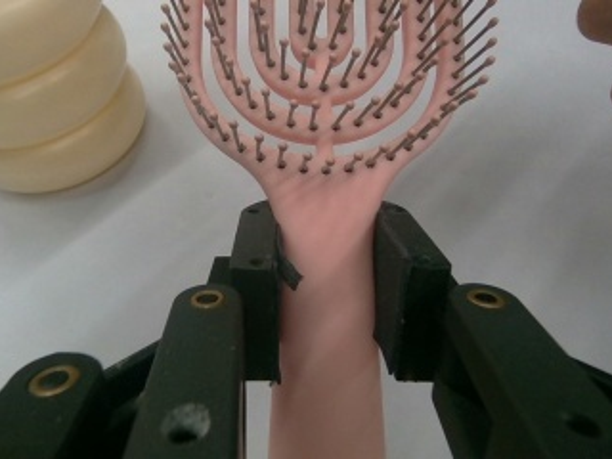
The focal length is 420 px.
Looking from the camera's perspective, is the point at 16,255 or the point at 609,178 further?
the point at 609,178

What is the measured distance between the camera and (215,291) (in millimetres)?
74

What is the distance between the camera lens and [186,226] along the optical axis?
0.206 meters

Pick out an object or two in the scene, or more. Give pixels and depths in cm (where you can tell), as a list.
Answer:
- cream ringed holder (6, 94): 16.4 cm
- pink hairbrush (324, 123)

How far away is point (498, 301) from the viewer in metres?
0.075

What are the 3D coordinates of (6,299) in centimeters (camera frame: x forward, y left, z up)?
(18.3, 13.9, -3.2)

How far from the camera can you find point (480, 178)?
0.735 feet

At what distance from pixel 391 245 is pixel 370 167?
0.018 meters

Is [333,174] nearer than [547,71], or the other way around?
[333,174]

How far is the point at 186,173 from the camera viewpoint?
0.226 m

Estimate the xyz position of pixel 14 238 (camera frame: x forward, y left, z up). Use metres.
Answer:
(0.201, 0.149, -0.004)

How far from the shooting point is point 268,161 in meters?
0.090

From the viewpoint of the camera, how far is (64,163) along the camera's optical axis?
197 millimetres

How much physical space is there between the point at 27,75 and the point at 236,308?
156 mm

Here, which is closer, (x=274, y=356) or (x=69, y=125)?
(x=274, y=356)

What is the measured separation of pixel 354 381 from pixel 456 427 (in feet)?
0.080

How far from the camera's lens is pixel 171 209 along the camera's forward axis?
21.2 cm

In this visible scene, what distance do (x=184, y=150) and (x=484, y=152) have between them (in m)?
0.168
